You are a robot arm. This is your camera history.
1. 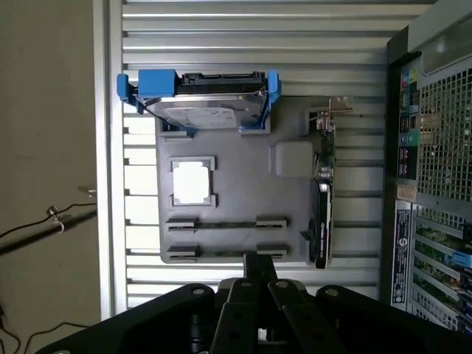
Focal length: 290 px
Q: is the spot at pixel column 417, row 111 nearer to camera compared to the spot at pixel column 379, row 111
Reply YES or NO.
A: YES.
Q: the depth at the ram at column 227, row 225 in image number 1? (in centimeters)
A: Roughly 36.6 centimeters from the viewpoint.
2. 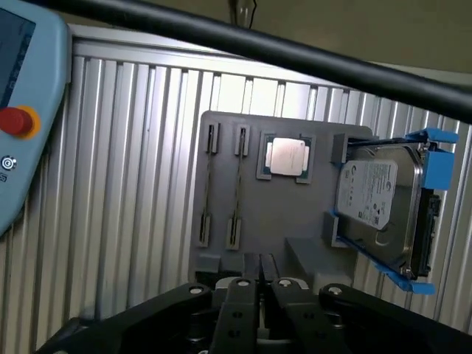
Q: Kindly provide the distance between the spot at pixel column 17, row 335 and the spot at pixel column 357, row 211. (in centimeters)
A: 44.9 centimeters
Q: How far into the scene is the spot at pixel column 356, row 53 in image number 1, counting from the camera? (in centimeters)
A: Around 35.8 centimeters.
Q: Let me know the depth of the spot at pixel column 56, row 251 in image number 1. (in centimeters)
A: Close to 126.8 centimeters.
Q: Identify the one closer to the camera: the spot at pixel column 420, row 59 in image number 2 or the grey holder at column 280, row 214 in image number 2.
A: The grey holder at column 280, row 214 in image number 2 is closer.
